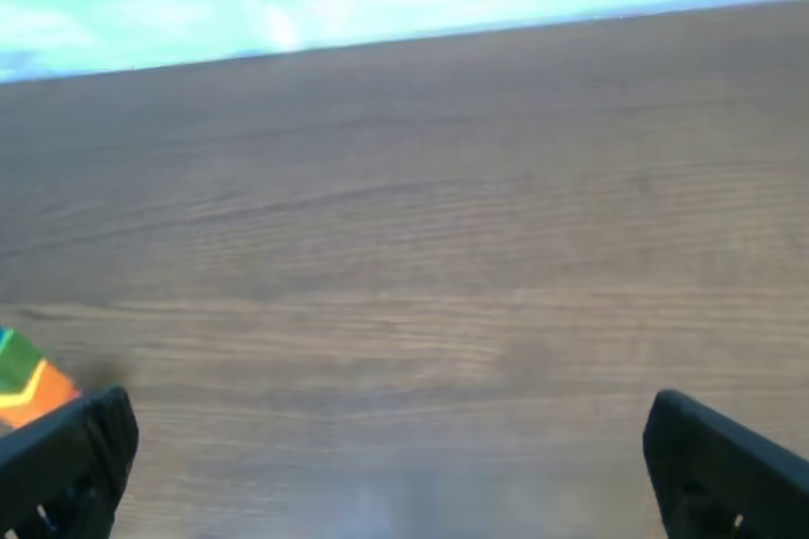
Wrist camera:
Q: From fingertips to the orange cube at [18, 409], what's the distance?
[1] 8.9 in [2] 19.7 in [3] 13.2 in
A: 3
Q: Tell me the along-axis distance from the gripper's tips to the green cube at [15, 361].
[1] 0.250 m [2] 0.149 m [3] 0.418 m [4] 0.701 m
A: 2
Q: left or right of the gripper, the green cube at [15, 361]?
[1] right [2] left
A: 2
